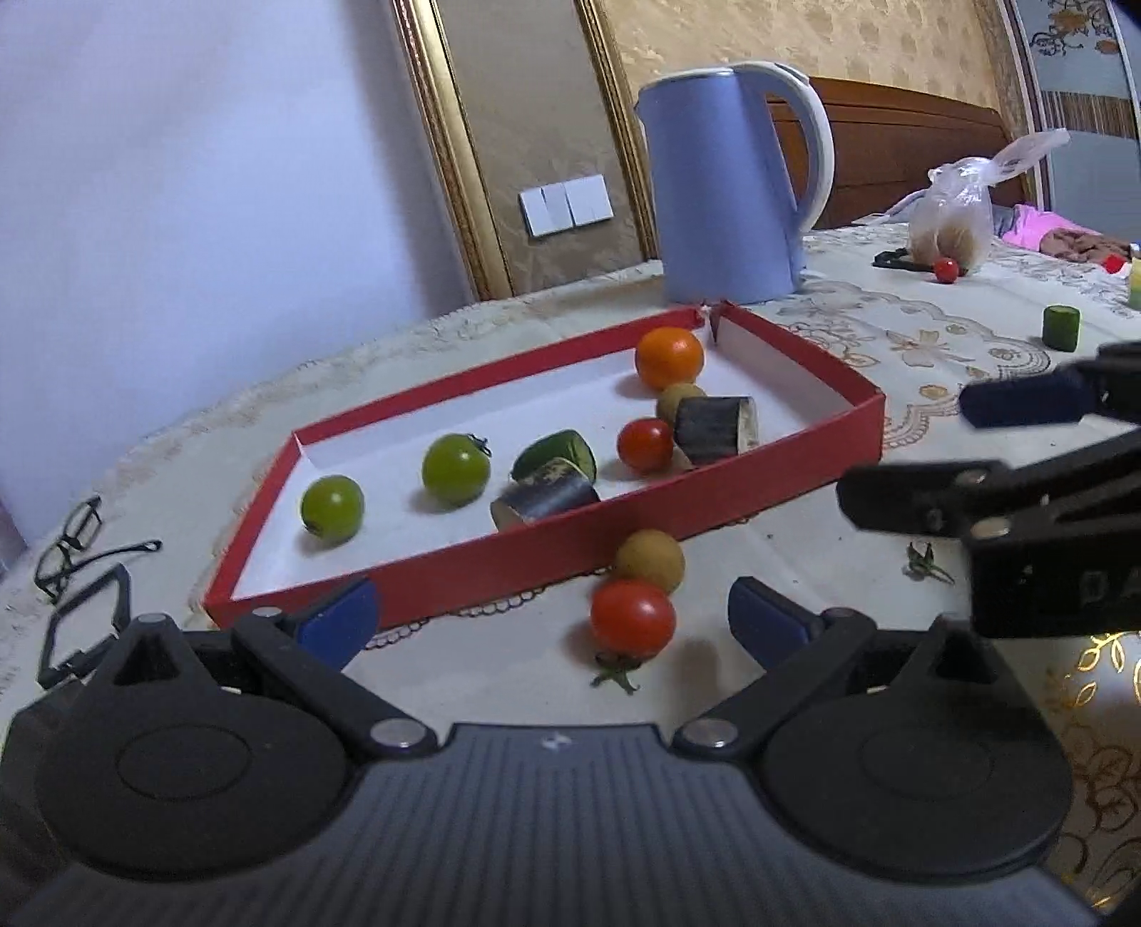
[request] To grasp the tiny red tomato located at <632, 612>, what opening width is needed?
[A] 4.9 in [B] 2.3 in [C] 1.1 in [D] 0.5 in
[reply] C
[request] Given the orange fruit located at <667, 355> and the blue kettle located at <731, 217>, return the one closer to the camera.
[A] the blue kettle [B] the orange fruit
[reply] B
[request] Which is nearer to the camera, would you say: the red tray located at <429, 561> or the tiny red tomato located at <632, 612>?
[A] the tiny red tomato [B] the red tray
[reply] A
